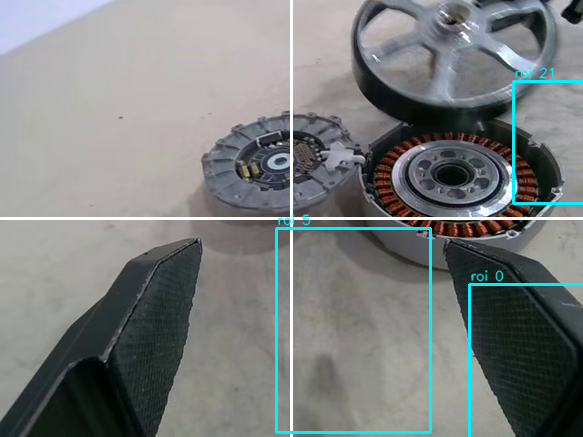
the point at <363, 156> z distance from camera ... 19.7cm.
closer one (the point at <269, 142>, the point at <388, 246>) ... The point at <388, 246>.
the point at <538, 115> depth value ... 24.2cm.
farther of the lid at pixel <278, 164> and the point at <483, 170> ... The lid at pixel <278, 164>.
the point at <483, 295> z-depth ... 8.4cm.
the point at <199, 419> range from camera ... 15.3cm.
